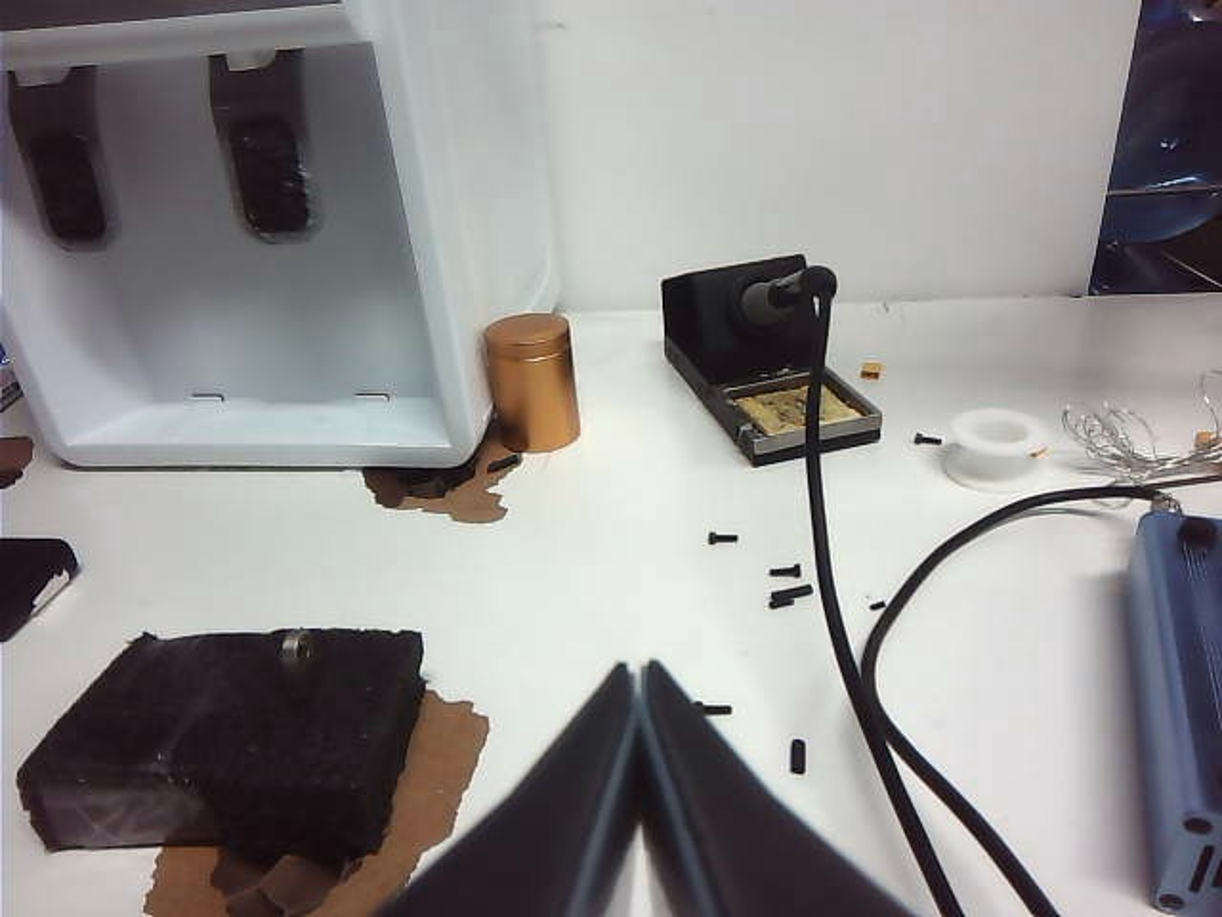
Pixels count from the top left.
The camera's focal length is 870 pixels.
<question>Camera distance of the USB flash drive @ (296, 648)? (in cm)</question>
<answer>About 29.4cm.</answer>
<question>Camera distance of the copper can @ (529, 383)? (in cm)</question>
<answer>About 45.8cm.</answer>
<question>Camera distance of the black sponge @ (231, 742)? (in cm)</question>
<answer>About 27.1cm.</answer>
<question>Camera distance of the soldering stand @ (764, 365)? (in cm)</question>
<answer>About 51.5cm.</answer>
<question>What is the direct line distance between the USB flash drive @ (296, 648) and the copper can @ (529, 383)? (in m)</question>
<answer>About 0.203m.</answer>
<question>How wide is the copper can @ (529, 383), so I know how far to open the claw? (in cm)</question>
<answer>About 4.5cm.</answer>
